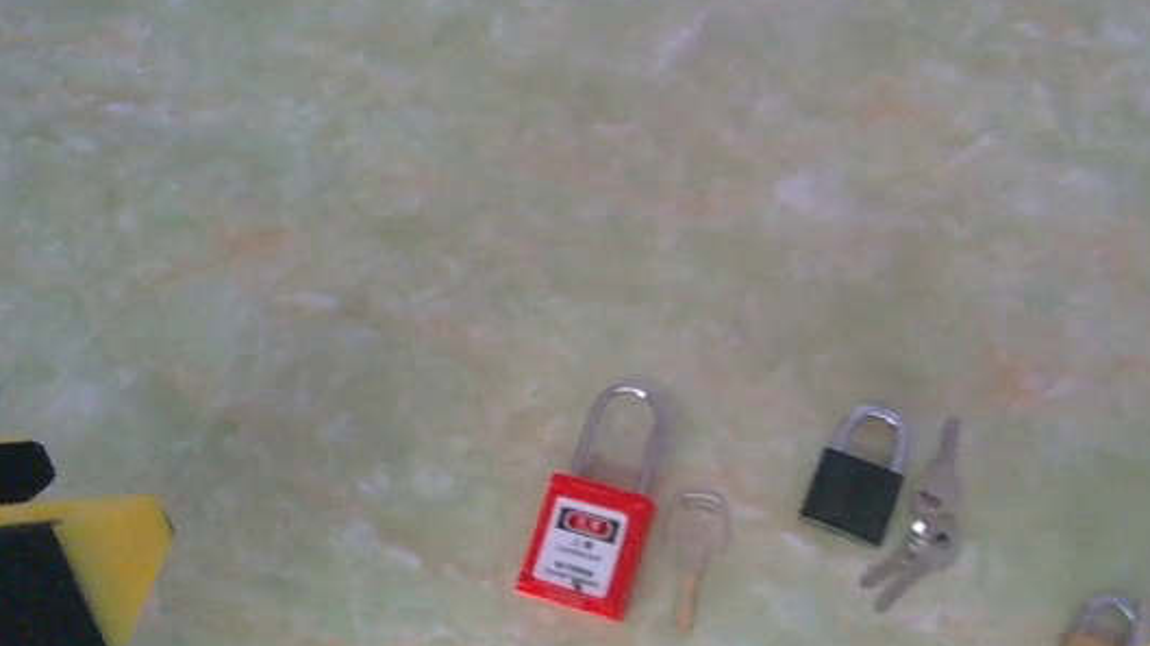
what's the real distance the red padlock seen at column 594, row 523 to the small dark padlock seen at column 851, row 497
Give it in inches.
3.7 in or so.

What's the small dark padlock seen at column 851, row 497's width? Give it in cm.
Close to 3.0 cm.

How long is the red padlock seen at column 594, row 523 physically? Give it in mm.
Roughly 89 mm.

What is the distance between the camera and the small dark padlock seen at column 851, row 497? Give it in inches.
I'd estimate 12.2 in.

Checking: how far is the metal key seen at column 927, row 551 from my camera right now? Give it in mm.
It's 310 mm away.

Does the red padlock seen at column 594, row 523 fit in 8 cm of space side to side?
Yes

